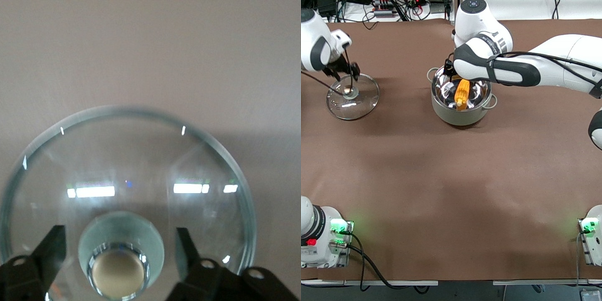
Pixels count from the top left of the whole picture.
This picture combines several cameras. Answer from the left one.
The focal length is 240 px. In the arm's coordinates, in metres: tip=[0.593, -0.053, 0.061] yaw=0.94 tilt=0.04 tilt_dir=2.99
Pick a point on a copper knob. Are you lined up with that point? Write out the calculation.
Copper knob: pixel (119, 269)
Going straight down, the gripper lands at: (120, 245)
Error right in the picture: about 0.000 m
Error up in the picture: about -0.012 m
Picture right, in the arm's axes = (cos(yaw), sin(yaw)) = (cos(0.94), sin(0.94)) = (0.590, 0.808)
Picture up, in the arm's axes = (-sin(yaw), cos(yaw)) = (-0.808, 0.590)
Move = error right * picture right + error up * picture up = 0.000 * (0.590, 0.808) + (-0.012) * (-0.808, 0.590) = (0.010, -0.007) m
New position = tip + move = (0.593, -0.053) + (0.010, -0.007) = (0.603, -0.060) m
Distance to move = sqrt(0.010^2 + (-0.007)^2) = 0.012 m
Lined up (within 0.02 m)? 0.012 < 0.02, so yes
